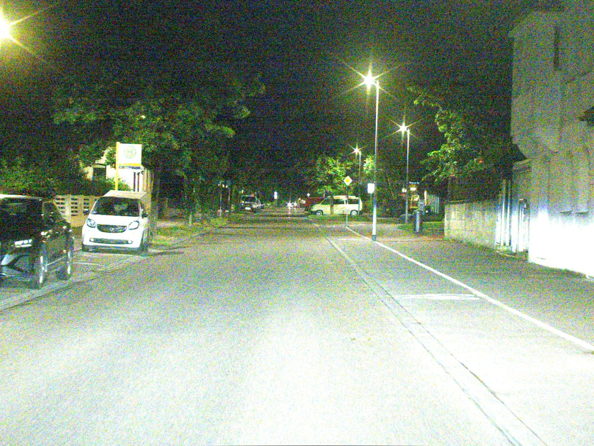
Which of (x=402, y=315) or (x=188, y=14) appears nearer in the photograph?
(x=402, y=315)

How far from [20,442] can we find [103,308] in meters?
9.33

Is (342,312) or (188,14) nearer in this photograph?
(342,312)

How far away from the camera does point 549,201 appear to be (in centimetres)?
2992

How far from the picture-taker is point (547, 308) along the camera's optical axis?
17.6 meters

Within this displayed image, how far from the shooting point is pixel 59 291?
20.1 m

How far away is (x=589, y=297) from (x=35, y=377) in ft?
37.2

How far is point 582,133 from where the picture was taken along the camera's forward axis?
26.5 m

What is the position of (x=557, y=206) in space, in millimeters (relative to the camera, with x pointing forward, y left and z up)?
(29896, -6144, 395)

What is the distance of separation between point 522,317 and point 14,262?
8245 millimetres

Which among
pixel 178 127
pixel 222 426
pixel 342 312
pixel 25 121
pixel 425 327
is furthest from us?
pixel 25 121

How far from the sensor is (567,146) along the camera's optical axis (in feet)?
91.3

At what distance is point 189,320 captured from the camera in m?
15.6

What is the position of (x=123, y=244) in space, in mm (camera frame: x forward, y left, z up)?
(34726, 4740, -585)

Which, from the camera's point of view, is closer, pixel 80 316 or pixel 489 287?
pixel 80 316

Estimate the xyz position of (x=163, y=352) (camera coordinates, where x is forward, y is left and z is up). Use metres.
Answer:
(12.51, 1.31, -1.26)

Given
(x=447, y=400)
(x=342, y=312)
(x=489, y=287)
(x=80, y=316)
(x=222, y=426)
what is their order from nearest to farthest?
1. (x=222, y=426)
2. (x=447, y=400)
3. (x=80, y=316)
4. (x=342, y=312)
5. (x=489, y=287)

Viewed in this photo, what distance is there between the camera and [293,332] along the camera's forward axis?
47.4 ft

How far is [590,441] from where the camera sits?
785 cm

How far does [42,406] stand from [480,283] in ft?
47.0

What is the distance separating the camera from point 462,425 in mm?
8741

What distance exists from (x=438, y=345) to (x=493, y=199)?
2695 centimetres

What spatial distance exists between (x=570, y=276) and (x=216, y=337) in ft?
40.4
